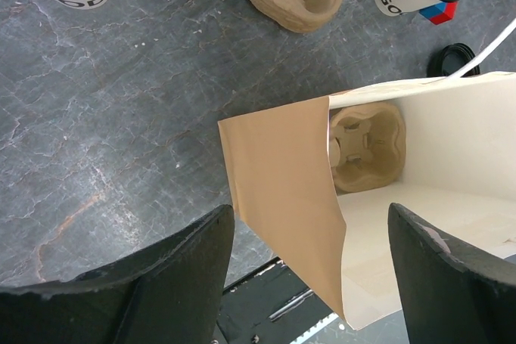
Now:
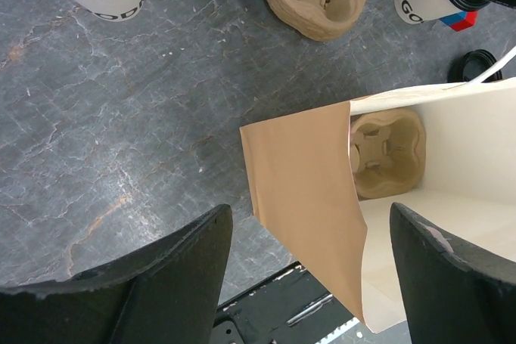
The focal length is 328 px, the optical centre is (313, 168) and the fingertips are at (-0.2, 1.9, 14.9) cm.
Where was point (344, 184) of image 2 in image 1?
[323, 180]
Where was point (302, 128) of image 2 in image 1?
[280, 123]
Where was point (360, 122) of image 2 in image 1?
[340, 116]
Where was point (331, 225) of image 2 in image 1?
[310, 222]
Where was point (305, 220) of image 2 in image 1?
[285, 216]
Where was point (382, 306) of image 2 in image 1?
[363, 302]
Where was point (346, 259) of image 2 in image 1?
[326, 256]
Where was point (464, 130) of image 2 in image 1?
[443, 123]
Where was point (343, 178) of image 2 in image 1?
[322, 174]
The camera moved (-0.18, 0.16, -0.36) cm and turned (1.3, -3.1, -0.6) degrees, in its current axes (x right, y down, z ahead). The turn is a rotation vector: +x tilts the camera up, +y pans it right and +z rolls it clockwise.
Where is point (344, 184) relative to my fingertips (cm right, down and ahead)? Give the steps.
Match in image 1: (323, 180)
Lens distortion: small
Corrected for the turn = (323, 180) rotated by (-1.3, 3.1, 0.6) degrees = (341, 188)
Parallax in y = 188 − 184 = 4 px, too small to triangulate
Estimated depth ≈ 15.7 cm
Right of the camera = (x − centre x) × depth / focal length = (344 − 313) × 15.7 / 328 = 1.5 cm
Down from the camera = (y − centre y) × depth / focal length = (184 − 168) × 15.7 / 328 = 0.8 cm
Offset = (right, down, depth) − fingertips = (1.5, 0.8, 15.7) − (-0.2, 1.9, 14.9) = (1.7, -1.1, 0.8) cm
If I closed now, would that point be between the fingertips? maybe
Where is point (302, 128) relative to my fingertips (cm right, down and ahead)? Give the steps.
Match in image 1: (280, 123)
Lens distortion: small
Corrected for the turn = (280, 123) rotated by (-1.3, 3.1, 0.6) degrees = (298, 130)
Parallax in x = 298 − 302 = -4 px, too small to triangulate
Estimated depth ≈ 20.0 cm
Right of the camera = (x − centre x) × depth / focal length = (302 − 313) × 20.0 / 328 = -0.7 cm
Down from the camera = (y − centre y) × depth / focal length = (128 − 168) × 20.0 / 328 = -2.4 cm
Offset = (right, down, depth) − fingertips = (-0.7, -2.4, 20.0) − (-0.2, 1.9, 14.9) = (-0.5, -4.3, 5.1) cm
If I closed now, would that point be between the fingertips? no
